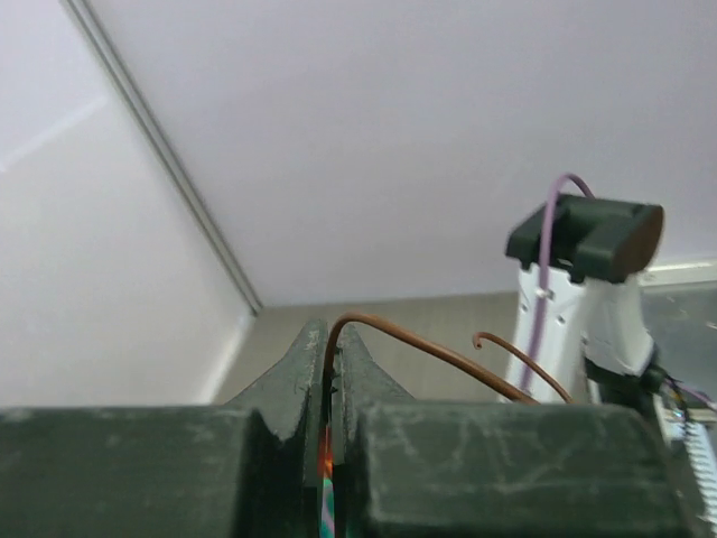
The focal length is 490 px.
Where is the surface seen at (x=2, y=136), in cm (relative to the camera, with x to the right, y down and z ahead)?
(-52.6, -19.7, 68.4)

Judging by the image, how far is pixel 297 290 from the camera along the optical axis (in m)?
1.137

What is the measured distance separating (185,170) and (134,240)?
0.188 meters

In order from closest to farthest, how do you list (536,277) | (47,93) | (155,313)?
(536,277) → (47,93) → (155,313)

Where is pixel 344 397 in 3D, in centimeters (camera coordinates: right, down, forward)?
(-0.3, 2.3, 8.7)

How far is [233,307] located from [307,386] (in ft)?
3.596

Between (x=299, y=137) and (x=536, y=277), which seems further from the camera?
(x=299, y=137)

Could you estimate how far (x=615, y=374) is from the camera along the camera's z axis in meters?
0.612

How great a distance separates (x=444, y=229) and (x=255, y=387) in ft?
2.885

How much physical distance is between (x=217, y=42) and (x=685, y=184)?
0.801 meters

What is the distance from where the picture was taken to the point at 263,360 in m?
1.060

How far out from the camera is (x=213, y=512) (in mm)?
31

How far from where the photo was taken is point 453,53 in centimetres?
74.2

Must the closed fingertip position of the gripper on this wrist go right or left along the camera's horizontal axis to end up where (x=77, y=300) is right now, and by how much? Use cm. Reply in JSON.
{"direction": "left", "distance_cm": 44.9}

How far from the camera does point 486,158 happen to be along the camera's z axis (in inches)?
32.99

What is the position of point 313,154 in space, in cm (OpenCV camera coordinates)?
(-8.6, -21.4, 90.2)

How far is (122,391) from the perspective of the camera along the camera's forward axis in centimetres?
82.1

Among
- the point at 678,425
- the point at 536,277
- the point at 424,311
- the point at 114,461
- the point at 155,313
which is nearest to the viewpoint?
the point at 114,461

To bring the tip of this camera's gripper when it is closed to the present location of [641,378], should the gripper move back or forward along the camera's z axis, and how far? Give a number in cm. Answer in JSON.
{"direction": "forward", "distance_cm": 45.4}

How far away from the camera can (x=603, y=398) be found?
697 mm

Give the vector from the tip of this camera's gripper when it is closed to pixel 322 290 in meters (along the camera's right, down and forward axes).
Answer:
(-0.075, 0.032, 0.971)

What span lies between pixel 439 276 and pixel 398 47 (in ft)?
1.508

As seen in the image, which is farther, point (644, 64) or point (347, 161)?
point (347, 161)

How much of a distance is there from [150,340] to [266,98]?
1.627ft

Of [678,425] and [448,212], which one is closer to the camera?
[678,425]

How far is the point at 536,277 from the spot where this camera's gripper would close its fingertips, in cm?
33.1

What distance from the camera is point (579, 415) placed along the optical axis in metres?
0.035
